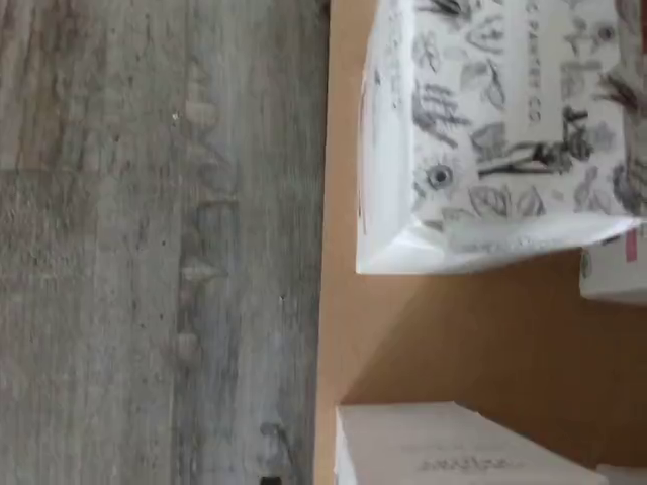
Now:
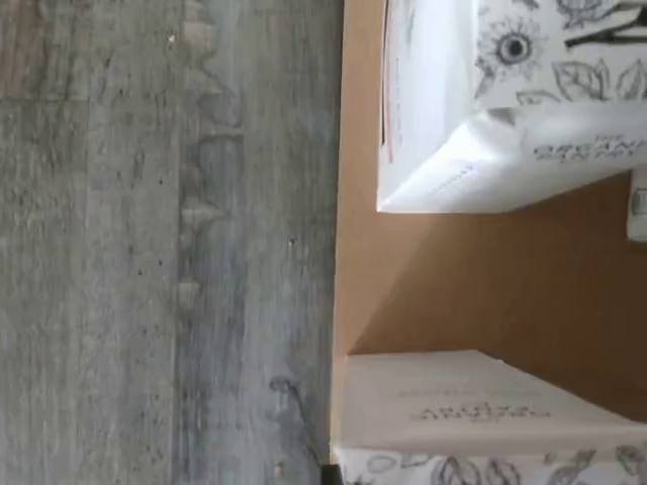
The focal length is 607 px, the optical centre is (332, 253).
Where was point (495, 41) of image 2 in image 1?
[426, 171]
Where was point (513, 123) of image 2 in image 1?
[441, 230]
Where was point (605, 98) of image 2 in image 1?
[508, 215]
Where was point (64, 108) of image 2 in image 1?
[77, 178]
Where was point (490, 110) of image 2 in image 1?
[424, 221]
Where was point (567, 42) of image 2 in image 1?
[479, 173]
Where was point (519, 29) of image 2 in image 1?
[443, 162]
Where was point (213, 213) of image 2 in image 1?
[211, 271]
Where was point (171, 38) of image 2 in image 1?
[174, 116]
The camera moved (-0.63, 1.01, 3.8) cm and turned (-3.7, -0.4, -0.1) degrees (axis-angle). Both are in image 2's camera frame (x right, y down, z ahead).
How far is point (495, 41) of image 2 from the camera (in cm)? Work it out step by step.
Same point in image 1: (426, 171)
Lens distortion: small
Corrected for the turn = (426, 171) rotated by (3.7, 0.4, 0.1) degrees = (432, 131)
Disparity in y = 131 - 41 = 90 px
Pixels from centre = 131 - 253 = -122 px
Depth = (focal length * move down - pixels from centre * move ahead) / disparity = (607 * 1.01 - (-122) * 3.8) / 90 = (613.07 - (-463.6)) / 90 = 1076.67 / 90 = 12.0 cm
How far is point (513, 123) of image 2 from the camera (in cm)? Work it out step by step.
Same point in image 1: (441, 230)
Lens distortion: small
Corrected for the turn = (441, 230) rotated by (3.7, 0.4, 0.1) degrees = (446, 191)
Disparity in y = 191 - 123 = 68 px
Pixels from centre = 191 - 253 = -62 px
Depth = (focal length * move down - pixels from centre * move ahead) / disparity = (607 * 1.01 - (-62) * 3.8) / 68 = (613.07 - (-235.6)) / 68 = 848.67 / 68 = 12.5 cm
